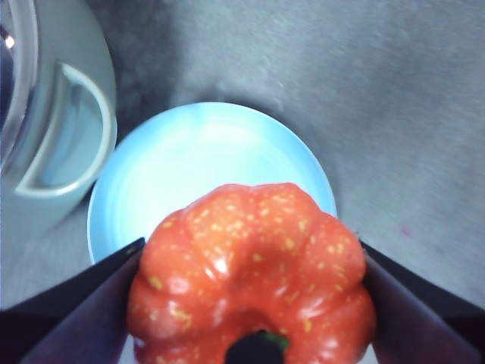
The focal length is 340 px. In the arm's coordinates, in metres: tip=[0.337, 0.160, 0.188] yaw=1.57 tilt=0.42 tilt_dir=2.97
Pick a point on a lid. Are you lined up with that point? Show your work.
Lid: pixel (19, 45)
Spot straight below the gripper: (248, 246)
Gap right in the image ≈ -0.106 m
Gap up in the image ≈ 0.089 m
Image right, in the arm's axes = (cos(yaw), sin(yaw)) = (cos(1.57), sin(1.57)) = (0.001, 1.000)
Image up, in the arm's axes = (-sin(yaw), cos(yaw)) = (-1.000, 0.001)
Move = gap right × image right + gap up × image up = -0.106 × (0.001, 1.000) + 0.089 × (-1.000, 0.001) = (-0.089, -0.106) m
Target = tip + move = (0.337, 0.160) + (-0.089, -0.106) = (0.248, 0.054) m
Distance to move = √((-0.089)² + (-0.106)²) = 0.138 m
Lined up (within 0.02 m)? 0.138 ≥ 0.02, so no
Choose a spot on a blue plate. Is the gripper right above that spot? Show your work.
Blue plate: pixel (194, 148)
Spot straight below the gripper: (248, 246)
Gap right in the image ≈ -0.034 m
Gap up in the image ≈ 0.061 m
Image right, in the arm's axes = (cos(yaw), sin(yaw)) = (cos(1.57), sin(1.57)) = (0.001, 1.000)
Image up, in the arm's axes = (-sin(yaw), cos(yaw)) = (-1.000, 0.001)
Move = gap right × image right + gap up × image up = -0.034 × (0.001, 1.000) + 0.061 × (-1.000, 0.001) = (-0.061, -0.034) m
Target = tip + move = (0.337, 0.160) + (-0.061, -0.034) = (0.276, 0.126) m
Distance to move = √((-0.061)² + (-0.034)²) = 0.070 m
Lined up (within 0.02 m)? 0.070 ≥ 0.02, so no
